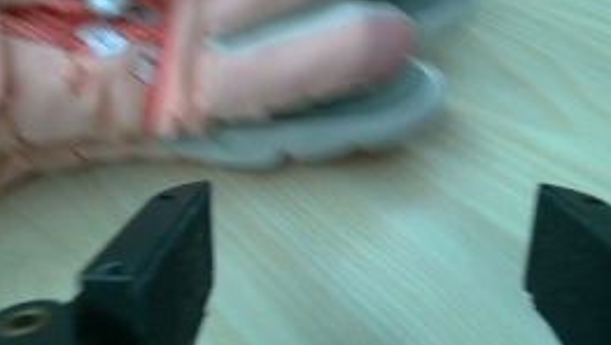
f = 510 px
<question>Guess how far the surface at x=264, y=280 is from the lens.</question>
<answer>161 mm</answer>
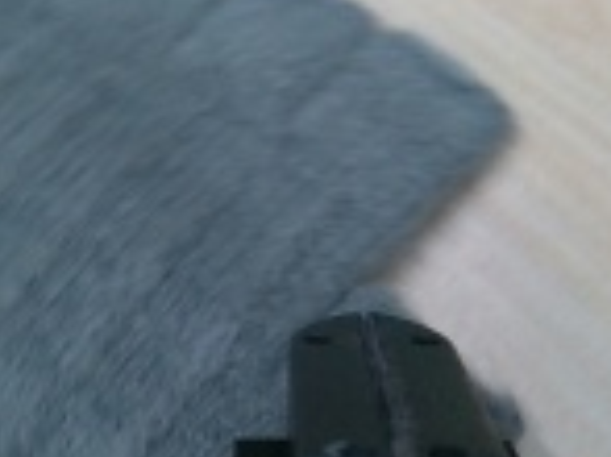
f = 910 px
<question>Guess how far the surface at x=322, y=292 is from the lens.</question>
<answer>115 mm</answer>
